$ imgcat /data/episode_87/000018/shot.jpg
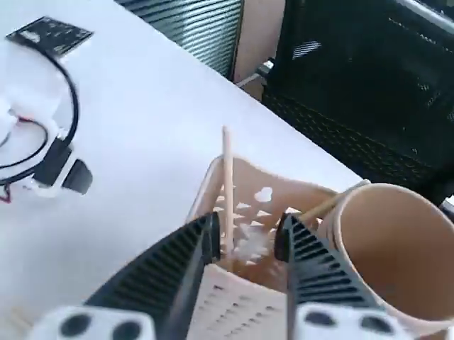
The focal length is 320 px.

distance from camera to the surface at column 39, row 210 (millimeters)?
302 mm
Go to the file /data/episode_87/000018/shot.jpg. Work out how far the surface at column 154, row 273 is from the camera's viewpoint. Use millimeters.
93 mm
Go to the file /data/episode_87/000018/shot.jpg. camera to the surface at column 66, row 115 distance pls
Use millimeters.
377 mm
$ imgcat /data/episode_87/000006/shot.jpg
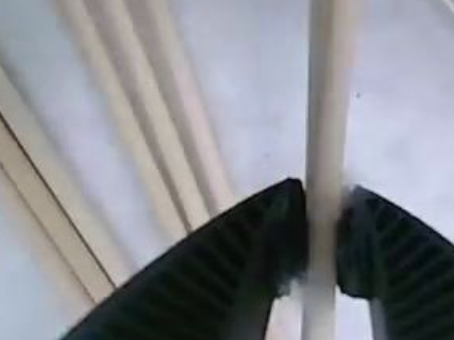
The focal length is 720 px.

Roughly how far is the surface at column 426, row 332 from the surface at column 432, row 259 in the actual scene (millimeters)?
17 mm
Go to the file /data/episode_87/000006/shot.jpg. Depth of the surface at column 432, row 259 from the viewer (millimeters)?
107 mm
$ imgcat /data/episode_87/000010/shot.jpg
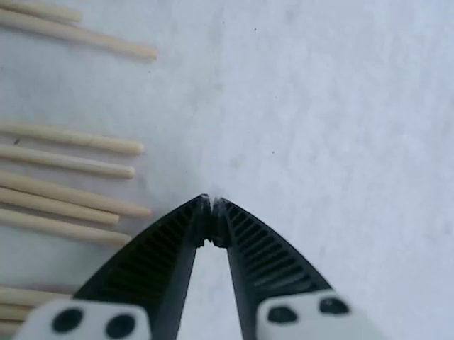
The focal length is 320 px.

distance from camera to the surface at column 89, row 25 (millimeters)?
134 mm
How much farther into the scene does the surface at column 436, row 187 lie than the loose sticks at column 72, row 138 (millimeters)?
43 mm
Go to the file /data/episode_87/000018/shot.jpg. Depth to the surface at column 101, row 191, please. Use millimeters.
331 mm
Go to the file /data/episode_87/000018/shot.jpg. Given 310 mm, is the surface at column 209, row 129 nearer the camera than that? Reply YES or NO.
NO
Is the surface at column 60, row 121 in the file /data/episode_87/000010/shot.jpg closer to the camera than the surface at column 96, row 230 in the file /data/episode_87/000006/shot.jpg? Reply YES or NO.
YES
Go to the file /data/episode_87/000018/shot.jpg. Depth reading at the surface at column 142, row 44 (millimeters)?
489 mm
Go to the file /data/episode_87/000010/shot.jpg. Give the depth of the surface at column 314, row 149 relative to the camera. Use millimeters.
154 mm
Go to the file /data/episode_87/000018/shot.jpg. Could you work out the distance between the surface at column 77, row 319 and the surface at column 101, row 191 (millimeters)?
274 mm
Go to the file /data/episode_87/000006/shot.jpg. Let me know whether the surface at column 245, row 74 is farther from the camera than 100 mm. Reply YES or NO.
YES
